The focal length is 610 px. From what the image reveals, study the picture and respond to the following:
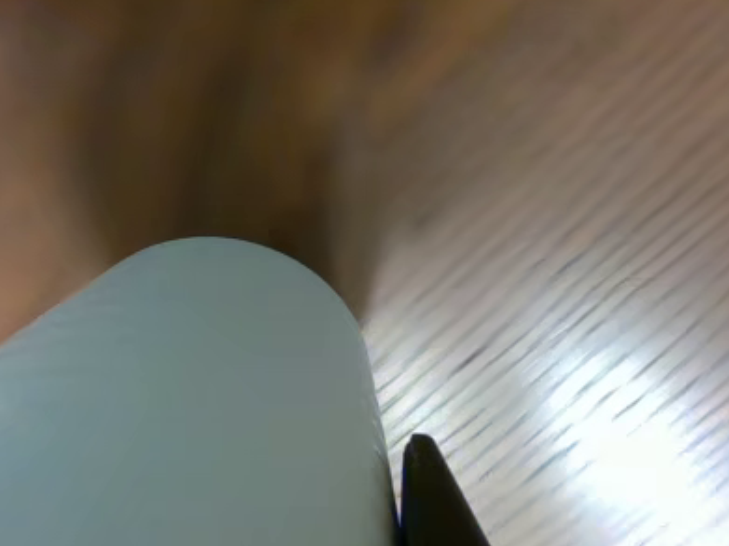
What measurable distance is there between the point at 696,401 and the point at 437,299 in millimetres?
64

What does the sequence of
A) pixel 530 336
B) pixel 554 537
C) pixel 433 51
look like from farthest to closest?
pixel 554 537
pixel 530 336
pixel 433 51

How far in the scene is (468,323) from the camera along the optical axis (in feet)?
0.433

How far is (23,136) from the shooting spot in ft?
0.407

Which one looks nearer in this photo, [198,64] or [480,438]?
[198,64]

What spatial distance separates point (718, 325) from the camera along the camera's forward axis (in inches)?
5.02

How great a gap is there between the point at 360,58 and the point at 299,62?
12mm

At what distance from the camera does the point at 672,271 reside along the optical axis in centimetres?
12.4

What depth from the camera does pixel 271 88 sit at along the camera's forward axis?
0.116 metres

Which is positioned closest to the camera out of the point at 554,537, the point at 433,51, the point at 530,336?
the point at 433,51

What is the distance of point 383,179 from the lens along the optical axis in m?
0.121

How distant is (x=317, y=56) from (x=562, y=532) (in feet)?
0.418

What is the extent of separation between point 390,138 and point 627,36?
47mm

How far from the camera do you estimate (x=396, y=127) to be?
11.7 cm

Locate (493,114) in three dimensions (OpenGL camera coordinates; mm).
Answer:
(25, 30, -115)

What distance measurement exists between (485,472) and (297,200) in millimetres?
80

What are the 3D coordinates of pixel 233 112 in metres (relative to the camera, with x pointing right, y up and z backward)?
(-0.025, 0.031, -0.119)

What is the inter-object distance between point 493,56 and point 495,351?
0.204 feet

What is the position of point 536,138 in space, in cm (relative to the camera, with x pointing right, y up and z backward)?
(3.3, 2.6, -11.6)

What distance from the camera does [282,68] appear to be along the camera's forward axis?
0.376 ft

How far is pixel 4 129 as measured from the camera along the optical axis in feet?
0.406

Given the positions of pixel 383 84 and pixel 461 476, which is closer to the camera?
pixel 383 84
